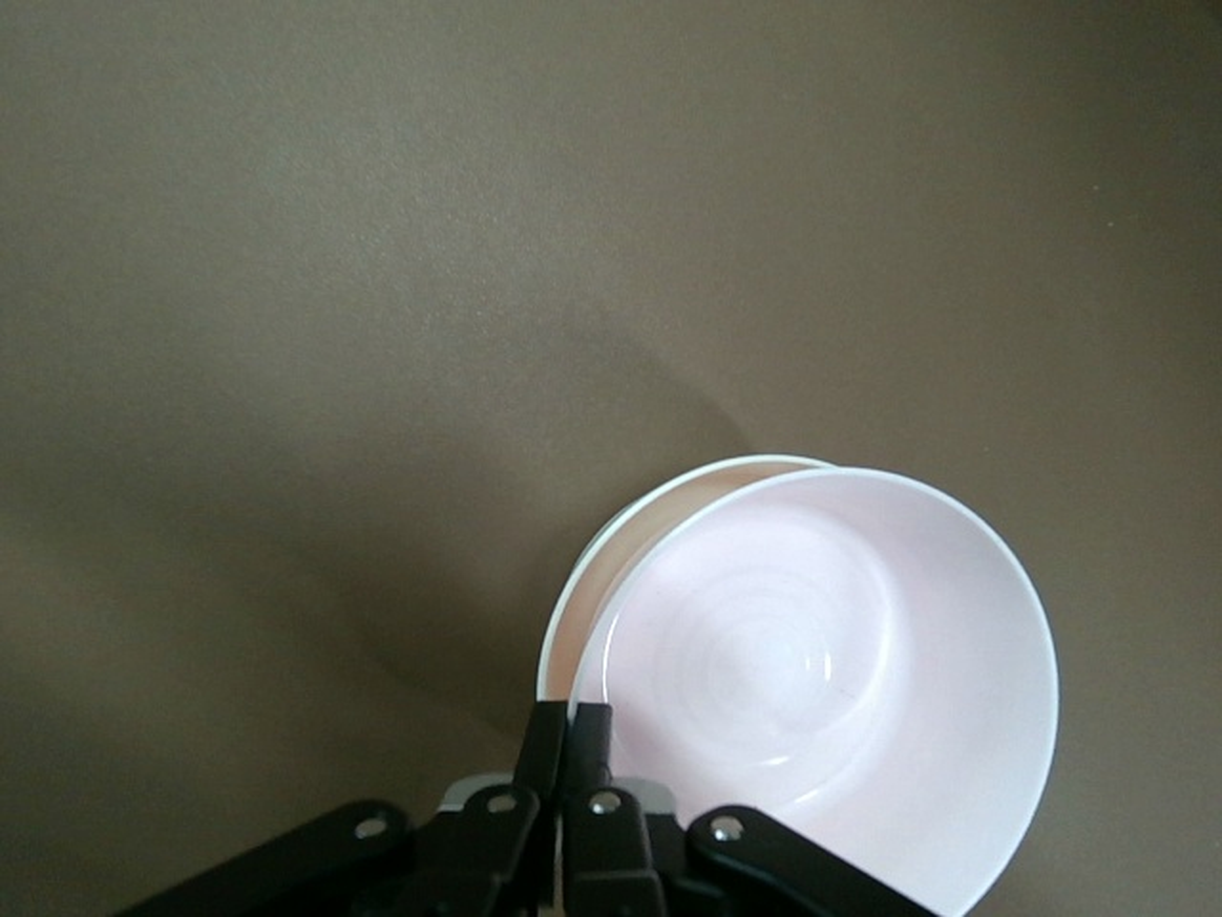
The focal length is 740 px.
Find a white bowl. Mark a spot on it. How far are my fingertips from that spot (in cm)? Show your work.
Where the fingertips would meet: at (570, 746), depth ≈ 16.4 cm
White bowl: at (821, 654), depth ≈ 20.3 cm
Ahead = object depth − fingertip depth = 20.3 − 16.4 = 3.9 cm
Right of the fingertips ≈ 6.7 cm
Down from the fingertips ≈ -1.1 cm
Distance = √(ahead² + right² + down²) = √(3.9² + 6.7² + (-1.1)²) = 7.8 cm
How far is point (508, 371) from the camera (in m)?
0.214
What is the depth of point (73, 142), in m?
0.185
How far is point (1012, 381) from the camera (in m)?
0.249
